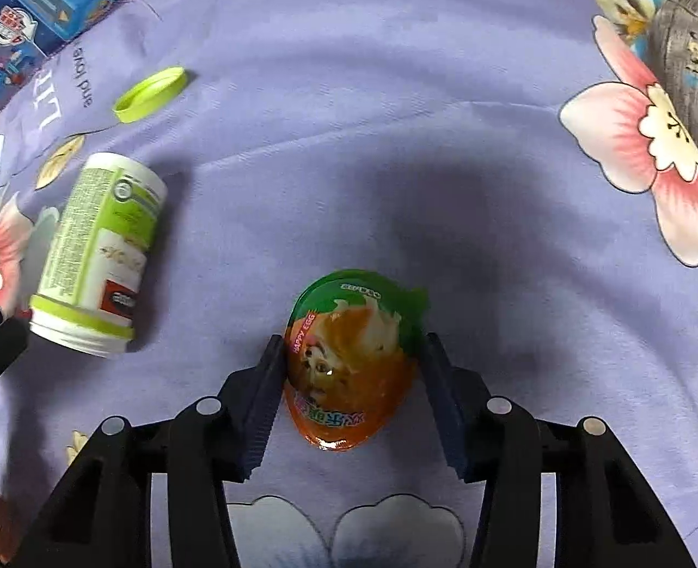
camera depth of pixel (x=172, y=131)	16.5 cm
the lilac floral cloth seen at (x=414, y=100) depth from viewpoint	14.8 cm
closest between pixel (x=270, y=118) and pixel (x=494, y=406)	pixel (x=494, y=406)
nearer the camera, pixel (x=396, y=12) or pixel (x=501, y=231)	pixel (x=501, y=231)
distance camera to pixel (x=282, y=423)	12.7 cm
